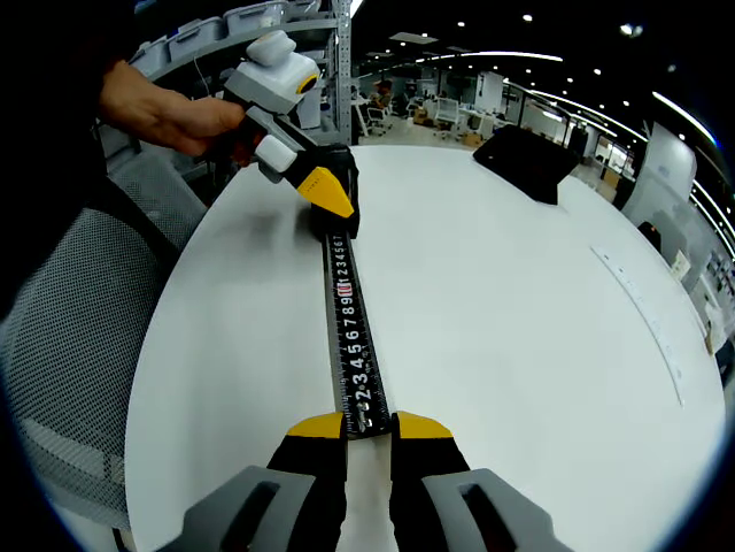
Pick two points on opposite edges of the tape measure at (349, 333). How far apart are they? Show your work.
Physical size: about 2.3 cm
Opposite edges: (330, 338), (368, 330)
Size in pixels = sqrt((368 - 330)^2 + (338 - 330)^2) = 39 px
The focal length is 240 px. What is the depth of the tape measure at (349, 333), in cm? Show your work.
Depth = focal length * physical size / size in pixels = 240 * 2.3 / 39 = 14.2 cm
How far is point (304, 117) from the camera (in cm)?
85.0
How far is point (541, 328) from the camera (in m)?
0.17
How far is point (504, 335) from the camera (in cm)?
16.8
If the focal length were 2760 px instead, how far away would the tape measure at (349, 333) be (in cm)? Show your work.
Depth = focal length * physical size / size in pixels = 2760 * 2.3 / 39 = 162.8 cm
